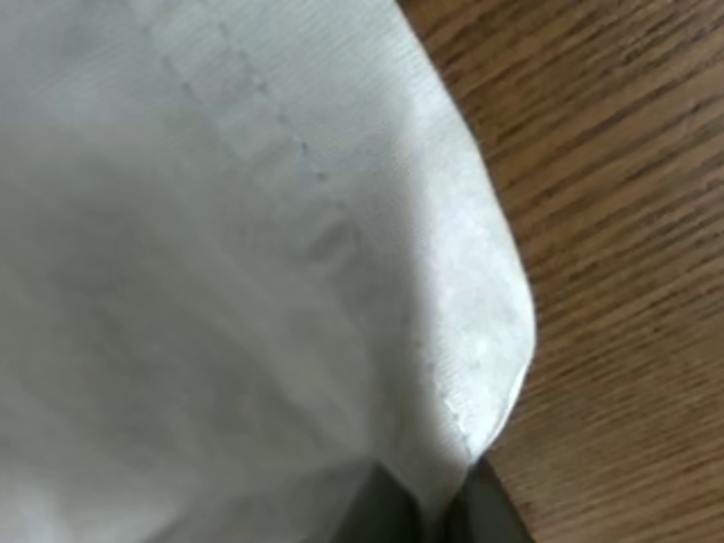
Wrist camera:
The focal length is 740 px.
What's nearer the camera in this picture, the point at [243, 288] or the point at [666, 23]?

The point at [666, 23]

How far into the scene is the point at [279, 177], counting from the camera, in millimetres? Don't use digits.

Seventy-five millimetres

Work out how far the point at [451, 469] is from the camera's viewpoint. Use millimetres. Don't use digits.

Ninety-one millimetres

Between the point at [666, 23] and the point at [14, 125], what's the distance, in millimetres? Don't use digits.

Sixty-five millimetres

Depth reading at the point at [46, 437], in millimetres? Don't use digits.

One hundred two millimetres

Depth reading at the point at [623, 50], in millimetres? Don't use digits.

Sixty-four millimetres

